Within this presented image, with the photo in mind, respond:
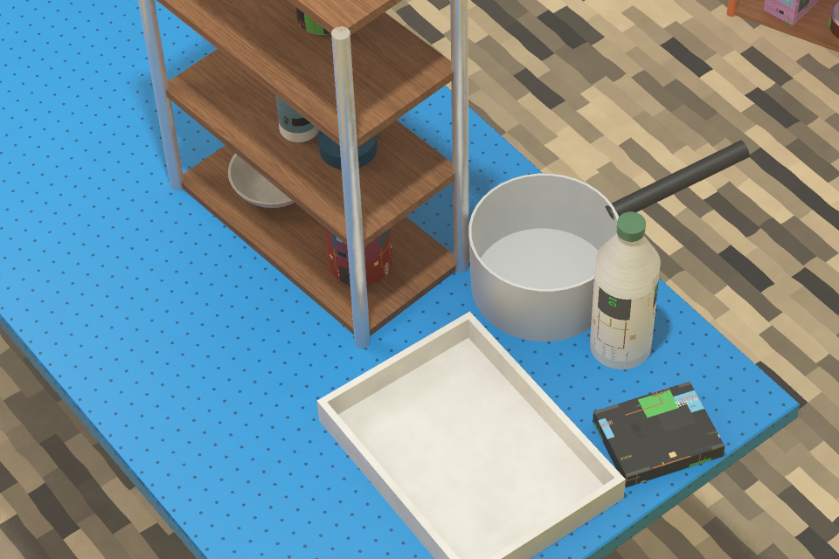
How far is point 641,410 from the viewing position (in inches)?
90.64

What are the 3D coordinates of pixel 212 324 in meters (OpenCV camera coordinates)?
(-0.234, 0.051, 2.414)

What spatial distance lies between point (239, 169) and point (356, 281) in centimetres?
29.8

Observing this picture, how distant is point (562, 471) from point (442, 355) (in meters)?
0.20

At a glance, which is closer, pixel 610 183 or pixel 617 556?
pixel 617 556

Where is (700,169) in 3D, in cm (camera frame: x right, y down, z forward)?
(31.5, -12.4, 239.3)

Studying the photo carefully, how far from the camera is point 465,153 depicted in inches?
90.29

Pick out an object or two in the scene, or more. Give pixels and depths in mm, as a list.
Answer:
- pot (556, 245): 2469 mm
- tray (470, 448): 2299 mm

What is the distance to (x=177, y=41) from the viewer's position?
269.4 cm

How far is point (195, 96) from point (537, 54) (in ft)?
4.30

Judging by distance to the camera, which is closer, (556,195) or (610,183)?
(556,195)

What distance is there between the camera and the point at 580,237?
8.122ft

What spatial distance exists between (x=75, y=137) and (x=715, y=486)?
1080 mm

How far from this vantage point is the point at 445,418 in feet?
7.62

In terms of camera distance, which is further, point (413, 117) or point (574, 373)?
point (413, 117)

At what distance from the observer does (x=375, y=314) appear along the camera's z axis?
2403 mm

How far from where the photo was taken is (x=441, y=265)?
8.024 feet

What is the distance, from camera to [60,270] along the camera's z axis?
246.8 centimetres
